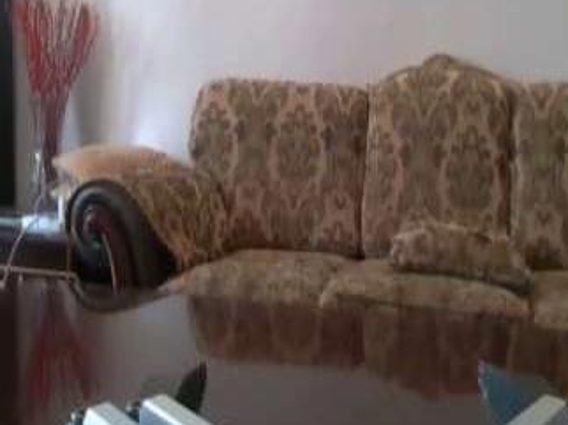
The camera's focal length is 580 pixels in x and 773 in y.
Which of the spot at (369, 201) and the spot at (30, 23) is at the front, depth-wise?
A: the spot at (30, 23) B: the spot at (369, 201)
B: the spot at (369, 201)
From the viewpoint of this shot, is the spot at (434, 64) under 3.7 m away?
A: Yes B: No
A: Yes
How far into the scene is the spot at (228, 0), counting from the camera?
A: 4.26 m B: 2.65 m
B: 2.65 m
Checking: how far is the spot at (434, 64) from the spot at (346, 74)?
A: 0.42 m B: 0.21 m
A: 0.42 m
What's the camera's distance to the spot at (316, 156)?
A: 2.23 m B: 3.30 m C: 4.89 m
A: 2.23 m
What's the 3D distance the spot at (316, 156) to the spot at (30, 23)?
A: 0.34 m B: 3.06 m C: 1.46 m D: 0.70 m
C: 1.46 m
